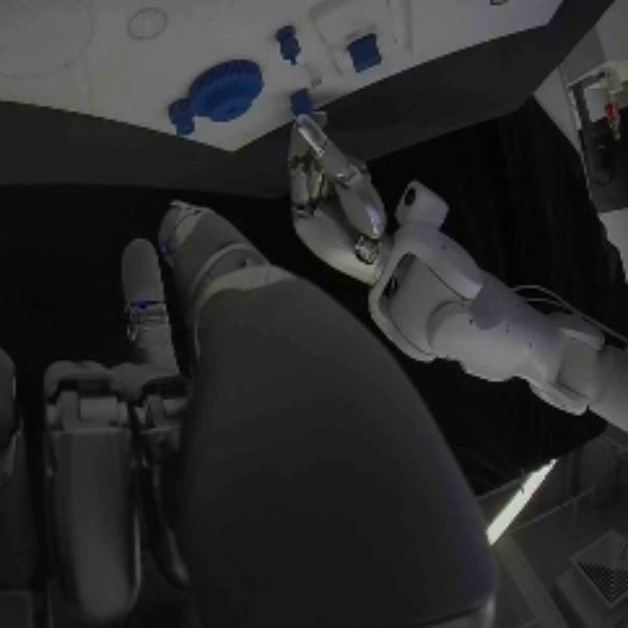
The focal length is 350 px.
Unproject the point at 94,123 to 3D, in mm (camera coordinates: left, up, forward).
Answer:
(168, 127, 225)

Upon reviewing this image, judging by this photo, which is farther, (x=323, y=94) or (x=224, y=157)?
(x=224, y=157)

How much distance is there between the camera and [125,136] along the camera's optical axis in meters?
0.271

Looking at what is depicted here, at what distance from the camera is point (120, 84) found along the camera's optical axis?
19.6cm

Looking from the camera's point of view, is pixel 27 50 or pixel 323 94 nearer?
pixel 27 50

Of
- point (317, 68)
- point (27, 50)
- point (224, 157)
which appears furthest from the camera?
point (224, 157)

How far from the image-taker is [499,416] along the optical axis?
125.0cm

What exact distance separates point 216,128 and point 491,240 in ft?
4.000

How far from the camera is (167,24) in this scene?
0.543 feet

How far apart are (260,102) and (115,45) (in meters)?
0.177

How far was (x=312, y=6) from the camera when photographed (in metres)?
0.204

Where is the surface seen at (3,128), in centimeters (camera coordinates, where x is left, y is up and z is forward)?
(20.8, 11.1, 16.4)

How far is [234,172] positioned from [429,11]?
0.378 m

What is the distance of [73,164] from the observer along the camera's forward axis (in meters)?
0.272

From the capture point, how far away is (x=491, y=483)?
1.273 meters

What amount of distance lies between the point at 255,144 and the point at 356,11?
0.255 m

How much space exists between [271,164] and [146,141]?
0.292 metres

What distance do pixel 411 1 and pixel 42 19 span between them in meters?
0.231

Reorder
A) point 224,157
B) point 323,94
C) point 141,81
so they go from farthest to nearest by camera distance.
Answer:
point 224,157
point 323,94
point 141,81

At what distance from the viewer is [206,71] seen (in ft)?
0.758

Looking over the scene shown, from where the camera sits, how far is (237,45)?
21.7 centimetres

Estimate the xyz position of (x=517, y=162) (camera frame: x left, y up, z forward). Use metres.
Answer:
(-0.829, 0.471, 1.258)
